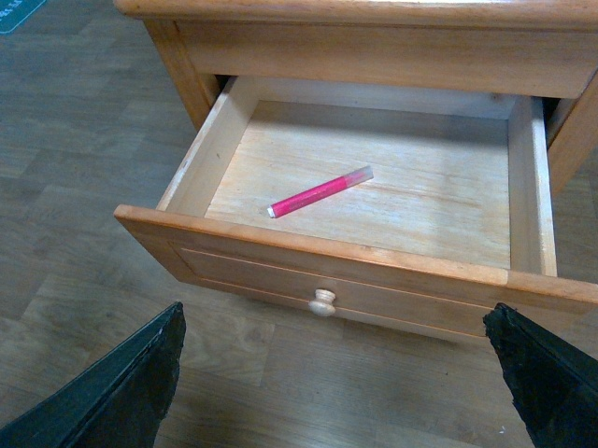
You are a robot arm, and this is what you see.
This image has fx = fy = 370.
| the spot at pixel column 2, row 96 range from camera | 112.6 cm |
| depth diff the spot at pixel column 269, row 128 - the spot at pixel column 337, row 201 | 6.9 cm |
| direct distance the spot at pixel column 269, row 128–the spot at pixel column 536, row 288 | 35.8 cm |
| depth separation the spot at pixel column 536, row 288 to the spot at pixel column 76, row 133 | 76.8 cm |
